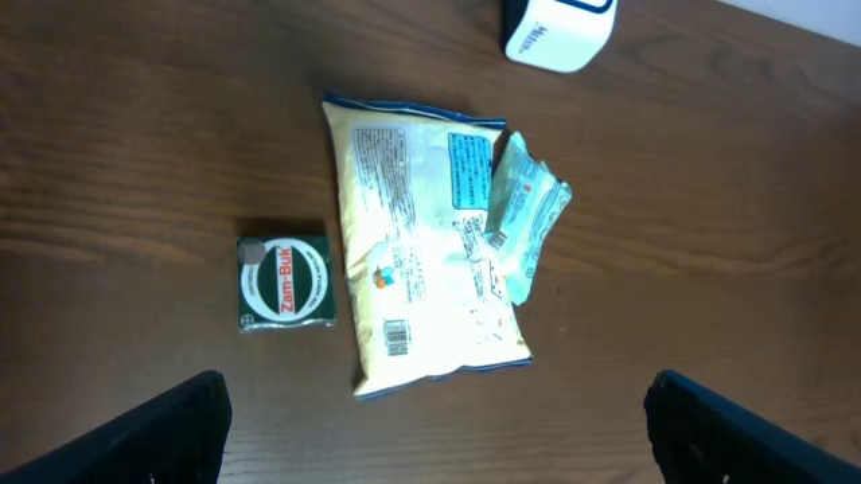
**Question:** In a left-to-right mirrored copy of this picture, which half holds the small green square Zam-Buk tin located at (285,262): left or right?
**Answer:** right

**Question:** Which thirds line could the small green square Zam-Buk tin located at (285,262) reach without crossing the centre of the frame: left or right?
**Answer:** left

